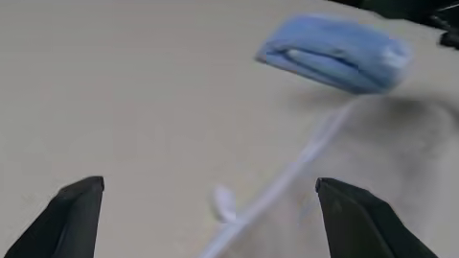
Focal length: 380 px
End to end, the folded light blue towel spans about 17.2 cm.
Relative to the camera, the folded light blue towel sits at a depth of 50.1 cm.
